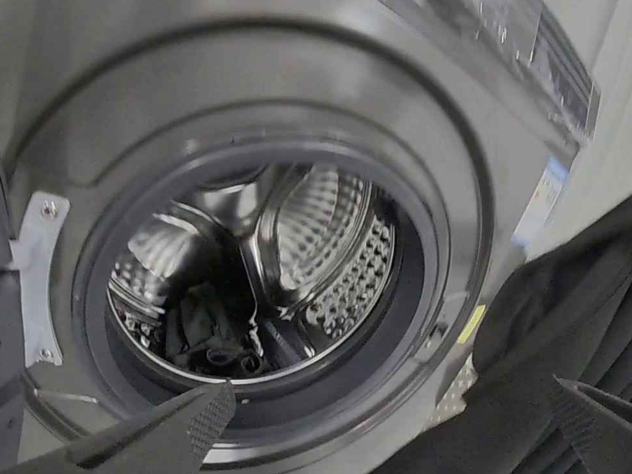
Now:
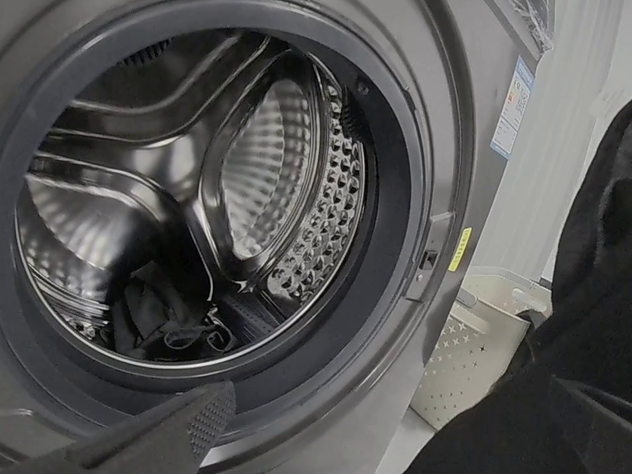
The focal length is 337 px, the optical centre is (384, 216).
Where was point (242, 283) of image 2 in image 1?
[283, 310]
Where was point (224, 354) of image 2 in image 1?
[254, 376]
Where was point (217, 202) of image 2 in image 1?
[271, 235]
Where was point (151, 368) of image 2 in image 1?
[191, 378]
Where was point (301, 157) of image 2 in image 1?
[350, 216]
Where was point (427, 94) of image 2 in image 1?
[450, 199]
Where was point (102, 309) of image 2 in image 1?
[159, 311]
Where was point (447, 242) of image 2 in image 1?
[460, 317]
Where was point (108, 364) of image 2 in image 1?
[158, 371]
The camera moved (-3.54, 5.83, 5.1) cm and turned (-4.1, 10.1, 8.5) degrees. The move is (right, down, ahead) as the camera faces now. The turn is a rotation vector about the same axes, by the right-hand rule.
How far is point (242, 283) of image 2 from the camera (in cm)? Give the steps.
Match in image 1: (283, 310)
Lens distortion: too large to triangulate
Estimated depth ≈ 54.8 cm
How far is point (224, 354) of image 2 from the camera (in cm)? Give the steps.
Match in image 1: (254, 376)
Lens distortion: too large to triangulate
Estimated depth ≈ 30.5 cm
